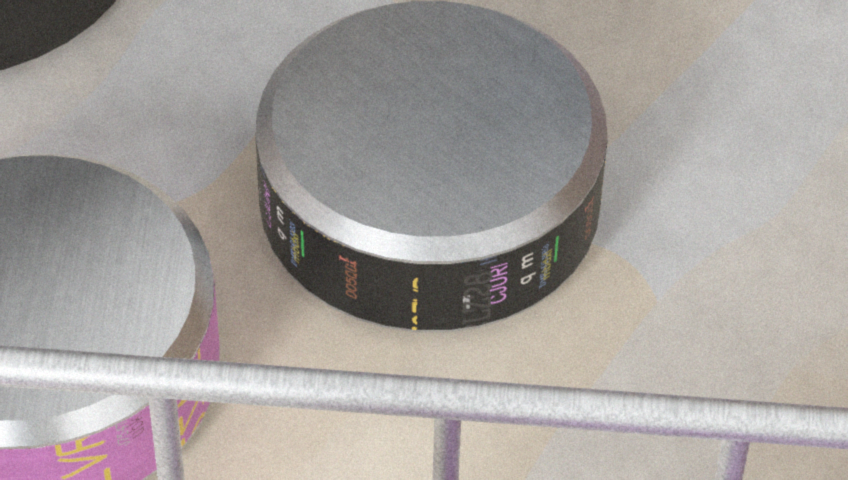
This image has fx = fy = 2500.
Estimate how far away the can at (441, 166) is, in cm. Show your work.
Real size ~ 8.3 cm
Opposite edges: (257, 166), (604, 166)
Apparent size = 604 - 257 = 347 px
Depth = focal length * real size / apparent size = 2500 * 8.3 / 347 = 59.8 cm
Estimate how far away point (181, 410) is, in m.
0.564
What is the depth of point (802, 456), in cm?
58.0
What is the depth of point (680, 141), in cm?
64.2
